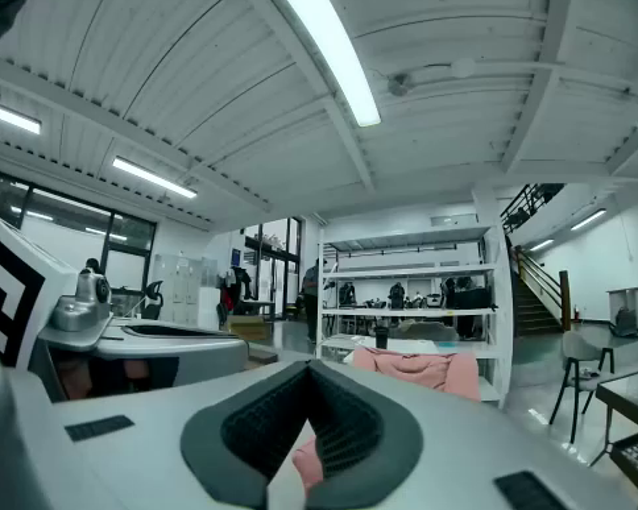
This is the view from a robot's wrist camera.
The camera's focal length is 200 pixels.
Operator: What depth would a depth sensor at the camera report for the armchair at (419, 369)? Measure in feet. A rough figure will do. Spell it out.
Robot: Three feet
